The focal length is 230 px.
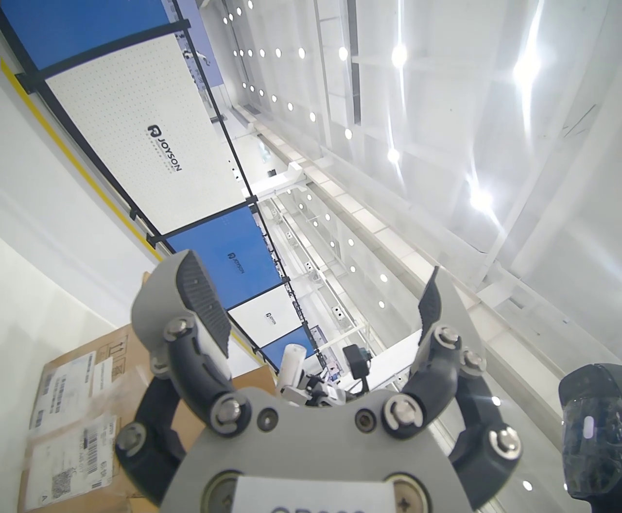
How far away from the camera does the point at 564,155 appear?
2.987m

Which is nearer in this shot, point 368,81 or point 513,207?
point 513,207

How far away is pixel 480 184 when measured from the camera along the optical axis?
4.284 meters

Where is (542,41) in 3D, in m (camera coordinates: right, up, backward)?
(2.845, 2.727, -2.449)

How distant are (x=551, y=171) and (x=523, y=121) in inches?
33.93

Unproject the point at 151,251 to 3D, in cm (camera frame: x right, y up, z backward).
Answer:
(-168.4, 5.2, -231.4)

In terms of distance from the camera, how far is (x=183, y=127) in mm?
1943

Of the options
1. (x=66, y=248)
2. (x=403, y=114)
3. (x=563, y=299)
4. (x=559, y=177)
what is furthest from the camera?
(x=403, y=114)

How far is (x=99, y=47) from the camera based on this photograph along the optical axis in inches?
55.32

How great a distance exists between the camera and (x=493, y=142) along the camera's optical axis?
3727mm

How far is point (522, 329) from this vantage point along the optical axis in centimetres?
461.2

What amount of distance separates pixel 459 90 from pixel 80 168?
519.6cm

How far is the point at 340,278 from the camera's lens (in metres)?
8.400

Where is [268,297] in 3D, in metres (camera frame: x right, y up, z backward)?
(-0.769, -0.654, -3.739)

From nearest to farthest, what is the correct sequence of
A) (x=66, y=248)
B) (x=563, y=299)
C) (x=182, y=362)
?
(x=182, y=362) < (x=66, y=248) < (x=563, y=299)

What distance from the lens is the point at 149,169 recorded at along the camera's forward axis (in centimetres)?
203.7

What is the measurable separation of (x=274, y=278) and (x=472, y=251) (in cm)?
431.0

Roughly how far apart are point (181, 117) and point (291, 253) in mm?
6923

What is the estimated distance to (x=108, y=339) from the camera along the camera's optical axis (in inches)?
13.38

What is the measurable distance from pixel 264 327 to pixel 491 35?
18.749 ft

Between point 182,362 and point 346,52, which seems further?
point 346,52

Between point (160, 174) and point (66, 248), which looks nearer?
point (66, 248)

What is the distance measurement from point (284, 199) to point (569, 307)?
8.793 m
